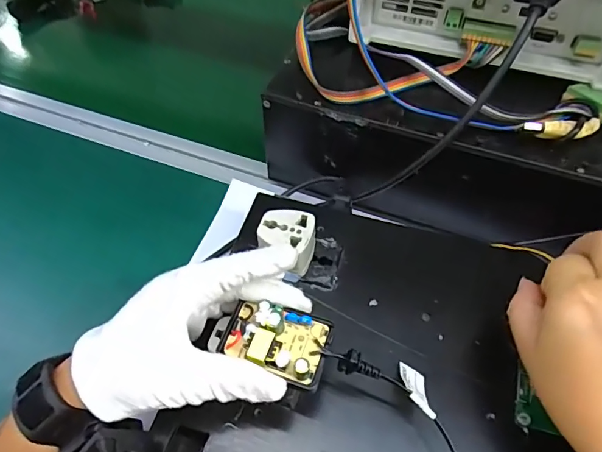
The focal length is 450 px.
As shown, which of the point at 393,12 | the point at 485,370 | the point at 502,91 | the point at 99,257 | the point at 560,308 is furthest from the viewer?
the point at 99,257

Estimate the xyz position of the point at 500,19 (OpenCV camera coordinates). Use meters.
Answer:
(0.154, -0.159, 0.356)

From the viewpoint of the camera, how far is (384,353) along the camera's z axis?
11.60 inches

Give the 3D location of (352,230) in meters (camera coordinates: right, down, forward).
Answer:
(0.040, 0.004, 0.355)

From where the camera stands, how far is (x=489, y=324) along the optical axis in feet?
1.002

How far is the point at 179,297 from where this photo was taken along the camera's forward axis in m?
0.239

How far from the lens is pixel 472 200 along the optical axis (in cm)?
39.4

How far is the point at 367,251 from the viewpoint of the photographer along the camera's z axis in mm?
344

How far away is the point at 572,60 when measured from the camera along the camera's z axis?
14.11 inches

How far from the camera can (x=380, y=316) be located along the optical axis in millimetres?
314

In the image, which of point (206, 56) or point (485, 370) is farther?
point (206, 56)

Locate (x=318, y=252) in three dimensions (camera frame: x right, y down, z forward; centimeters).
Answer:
(1.3, 2.0, 33.9)

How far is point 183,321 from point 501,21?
32.5cm

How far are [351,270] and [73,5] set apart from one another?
0.672 metres

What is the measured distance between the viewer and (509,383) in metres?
0.286

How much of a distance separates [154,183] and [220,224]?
231 mm

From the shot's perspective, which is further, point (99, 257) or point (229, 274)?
point (99, 257)

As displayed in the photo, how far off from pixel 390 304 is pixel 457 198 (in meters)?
0.134

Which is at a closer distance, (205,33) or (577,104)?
(577,104)

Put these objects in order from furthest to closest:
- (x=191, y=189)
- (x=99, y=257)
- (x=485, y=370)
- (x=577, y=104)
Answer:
1. (x=191, y=189)
2. (x=99, y=257)
3. (x=577, y=104)
4. (x=485, y=370)

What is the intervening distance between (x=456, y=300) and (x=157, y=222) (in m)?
0.450

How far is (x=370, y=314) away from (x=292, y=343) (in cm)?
8.8

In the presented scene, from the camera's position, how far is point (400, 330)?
0.308 m
